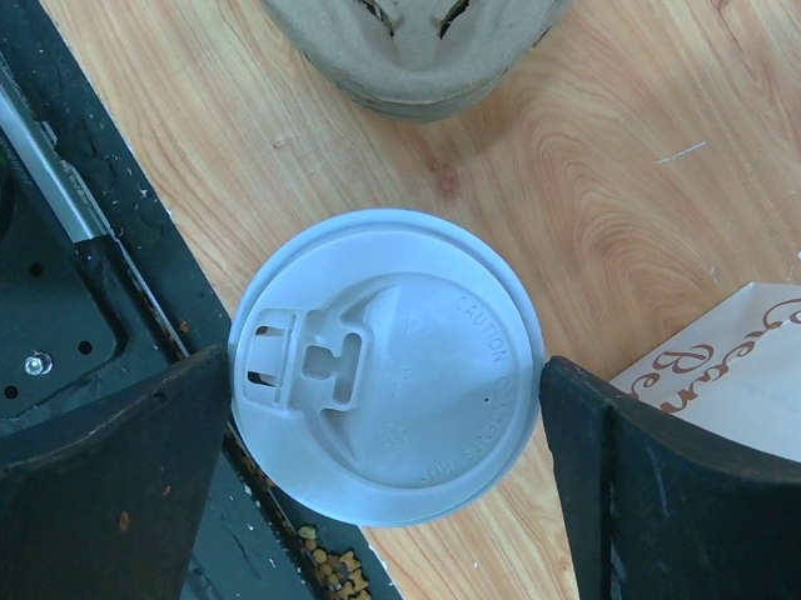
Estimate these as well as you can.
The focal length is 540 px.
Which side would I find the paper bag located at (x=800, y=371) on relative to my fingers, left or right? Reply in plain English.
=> From what I can see, right.
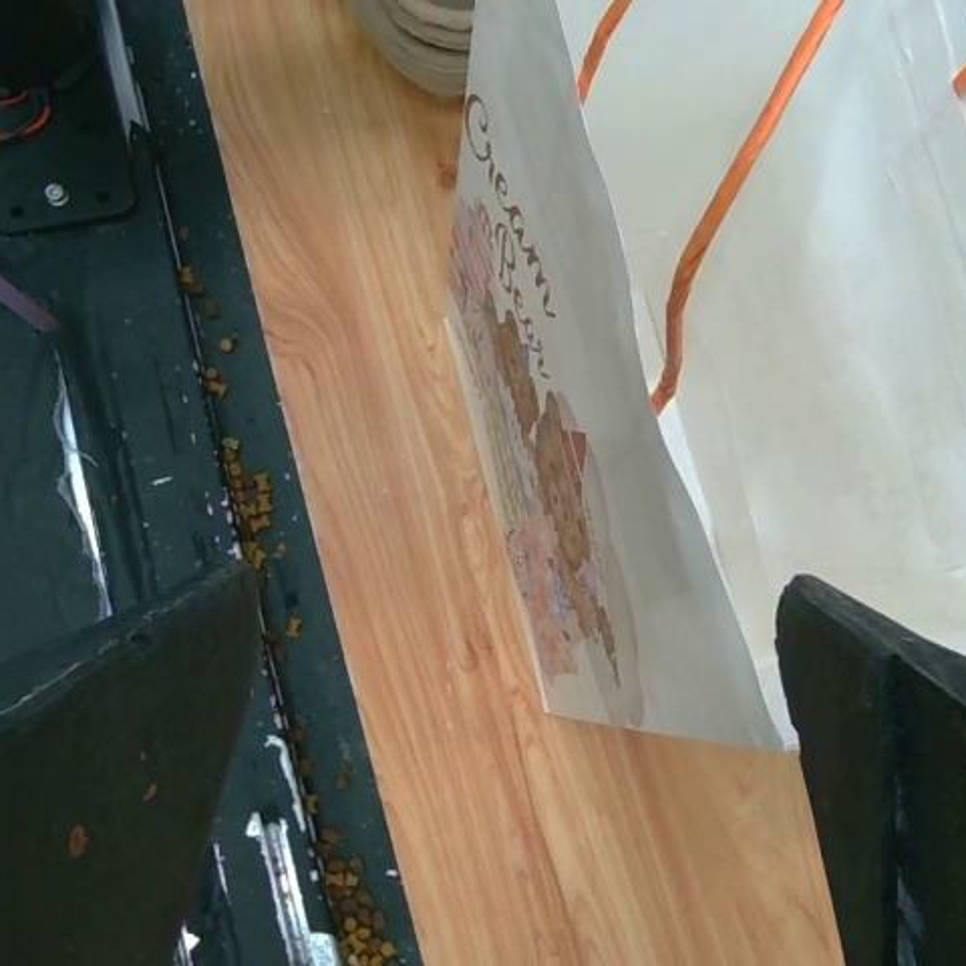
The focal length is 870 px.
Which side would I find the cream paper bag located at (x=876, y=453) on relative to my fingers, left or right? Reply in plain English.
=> From what I can see, right.
